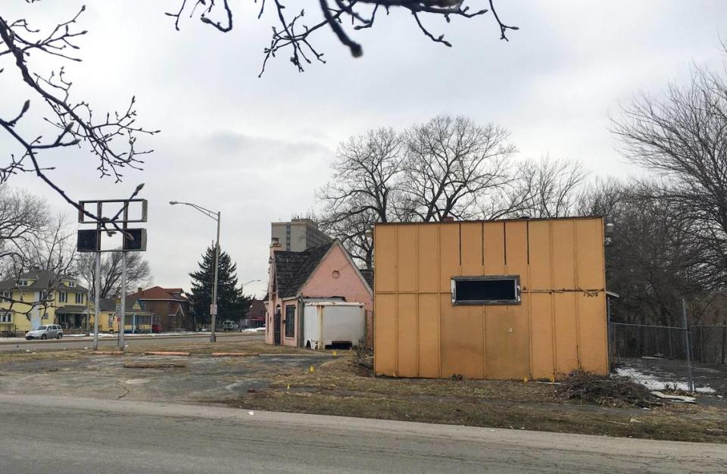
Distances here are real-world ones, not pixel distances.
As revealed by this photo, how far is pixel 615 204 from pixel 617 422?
104 ft

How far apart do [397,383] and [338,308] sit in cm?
1467

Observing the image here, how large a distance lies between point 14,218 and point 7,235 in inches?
83.1

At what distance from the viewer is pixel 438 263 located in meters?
16.9

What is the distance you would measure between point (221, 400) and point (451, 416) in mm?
4766

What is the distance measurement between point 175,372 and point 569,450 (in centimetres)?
1212

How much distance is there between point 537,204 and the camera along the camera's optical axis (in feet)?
147

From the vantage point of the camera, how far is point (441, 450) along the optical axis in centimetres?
808

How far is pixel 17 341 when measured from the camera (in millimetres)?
47156

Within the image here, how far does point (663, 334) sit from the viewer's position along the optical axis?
106ft

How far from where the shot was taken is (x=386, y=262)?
56.4 ft

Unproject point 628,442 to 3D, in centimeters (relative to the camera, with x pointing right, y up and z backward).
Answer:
(392, -305, -908)

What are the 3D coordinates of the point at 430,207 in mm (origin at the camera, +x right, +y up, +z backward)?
(5189, 2316, -47438)

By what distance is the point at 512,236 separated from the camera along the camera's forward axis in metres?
16.7

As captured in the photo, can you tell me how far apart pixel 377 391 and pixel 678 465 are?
7.29 m

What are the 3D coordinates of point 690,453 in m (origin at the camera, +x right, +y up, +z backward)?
(4.45, -2.95, -8.35)

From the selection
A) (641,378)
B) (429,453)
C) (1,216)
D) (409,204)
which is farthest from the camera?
(409,204)

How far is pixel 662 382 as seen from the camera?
17.3 metres

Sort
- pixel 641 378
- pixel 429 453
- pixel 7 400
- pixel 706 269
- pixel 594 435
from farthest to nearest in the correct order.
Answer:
pixel 706 269
pixel 641 378
pixel 7 400
pixel 594 435
pixel 429 453

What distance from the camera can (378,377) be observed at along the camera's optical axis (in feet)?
55.3

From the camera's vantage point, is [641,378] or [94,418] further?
[641,378]

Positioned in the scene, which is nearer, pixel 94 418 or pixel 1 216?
pixel 1 216

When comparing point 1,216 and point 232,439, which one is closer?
point 1,216
